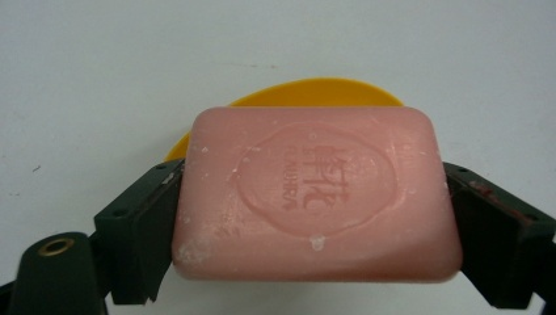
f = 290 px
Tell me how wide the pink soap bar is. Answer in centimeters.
4.8 cm
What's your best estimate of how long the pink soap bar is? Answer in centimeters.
7.3 cm
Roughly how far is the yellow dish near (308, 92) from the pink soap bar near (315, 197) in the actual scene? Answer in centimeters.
7.6 cm
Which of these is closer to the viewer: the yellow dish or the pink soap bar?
the pink soap bar
